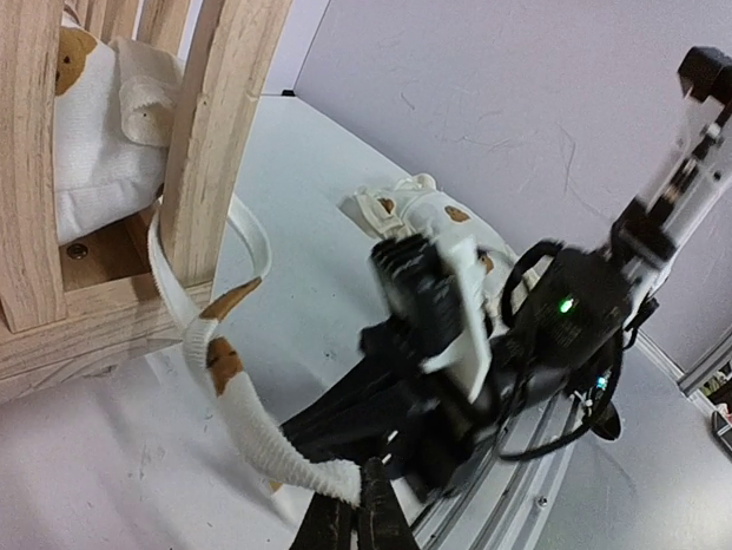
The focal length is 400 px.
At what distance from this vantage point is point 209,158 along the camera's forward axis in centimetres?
13.1

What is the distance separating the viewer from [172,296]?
139mm

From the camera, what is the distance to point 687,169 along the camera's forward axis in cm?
19.5

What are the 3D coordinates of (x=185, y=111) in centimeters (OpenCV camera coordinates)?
(-6.0, -5.4, 11.7)

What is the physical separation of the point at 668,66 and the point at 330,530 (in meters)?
0.720

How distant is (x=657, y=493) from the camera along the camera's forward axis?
1.087 feet

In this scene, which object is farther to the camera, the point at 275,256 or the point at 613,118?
the point at 613,118

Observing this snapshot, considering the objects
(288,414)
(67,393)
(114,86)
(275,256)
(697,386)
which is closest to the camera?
(114,86)

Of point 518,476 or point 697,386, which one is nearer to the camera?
point 518,476

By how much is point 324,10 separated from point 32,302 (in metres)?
0.906

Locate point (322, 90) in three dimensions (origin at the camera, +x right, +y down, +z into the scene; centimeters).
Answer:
(-9.8, -42.0, 84.9)

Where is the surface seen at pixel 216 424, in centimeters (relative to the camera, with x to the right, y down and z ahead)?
(-10.1, 10.1, 24.8)

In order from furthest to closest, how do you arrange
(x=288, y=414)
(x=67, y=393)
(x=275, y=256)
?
(x=275, y=256)
(x=288, y=414)
(x=67, y=393)

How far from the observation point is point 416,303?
0.162m

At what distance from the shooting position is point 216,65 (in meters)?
0.108

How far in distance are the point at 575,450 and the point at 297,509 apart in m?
0.282

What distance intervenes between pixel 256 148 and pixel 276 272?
0.900 feet

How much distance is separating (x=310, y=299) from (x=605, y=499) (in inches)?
14.06

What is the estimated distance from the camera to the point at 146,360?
257mm

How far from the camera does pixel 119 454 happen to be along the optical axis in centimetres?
20.0

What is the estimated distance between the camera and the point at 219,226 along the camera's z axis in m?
0.157

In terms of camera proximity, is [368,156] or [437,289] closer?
[437,289]

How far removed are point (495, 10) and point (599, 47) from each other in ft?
0.642
